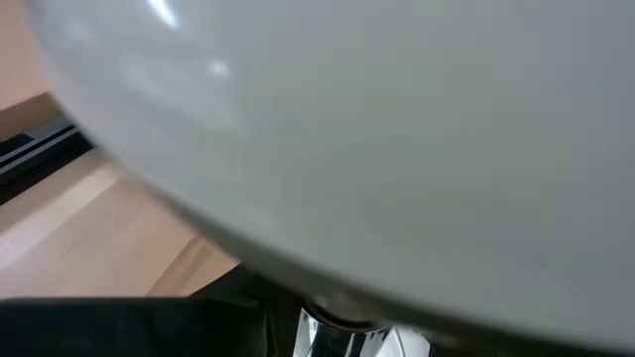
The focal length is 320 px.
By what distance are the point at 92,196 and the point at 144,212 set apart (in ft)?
0.131

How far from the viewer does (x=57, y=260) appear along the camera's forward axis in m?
0.175

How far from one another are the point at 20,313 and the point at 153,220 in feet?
0.586

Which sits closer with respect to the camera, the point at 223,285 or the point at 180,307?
the point at 180,307

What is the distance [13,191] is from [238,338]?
0.249 metres

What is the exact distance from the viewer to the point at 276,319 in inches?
2.53

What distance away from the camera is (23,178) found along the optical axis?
0.712 feet

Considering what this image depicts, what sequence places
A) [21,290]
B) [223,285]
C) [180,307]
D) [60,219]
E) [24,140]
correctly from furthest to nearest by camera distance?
[24,140]
[60,219]
[21,290]
[223,285]
[180,307]

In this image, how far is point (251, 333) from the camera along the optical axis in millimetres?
51

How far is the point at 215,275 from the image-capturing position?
0.178 meters

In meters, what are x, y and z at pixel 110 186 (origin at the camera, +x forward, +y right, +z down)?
(0.219, -0.144, 0.003)

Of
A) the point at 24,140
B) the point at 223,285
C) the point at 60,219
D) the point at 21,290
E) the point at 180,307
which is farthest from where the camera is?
the point at 24,140

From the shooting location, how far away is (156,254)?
183 millimetres

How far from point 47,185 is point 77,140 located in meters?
0.052

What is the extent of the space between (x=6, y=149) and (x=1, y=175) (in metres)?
0.030

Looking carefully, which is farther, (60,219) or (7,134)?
(7,134)

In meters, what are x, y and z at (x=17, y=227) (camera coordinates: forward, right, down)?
(0.188, -0.179, 0.027)

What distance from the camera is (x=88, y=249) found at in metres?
0.182

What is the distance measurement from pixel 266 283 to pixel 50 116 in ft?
1.004

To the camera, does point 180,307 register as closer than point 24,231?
Yes

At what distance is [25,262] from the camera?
17.2 centimetres

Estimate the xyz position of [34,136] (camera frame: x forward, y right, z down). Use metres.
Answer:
(0.250, -0.224, -0.036)

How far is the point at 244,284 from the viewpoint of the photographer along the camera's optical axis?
6.5cm
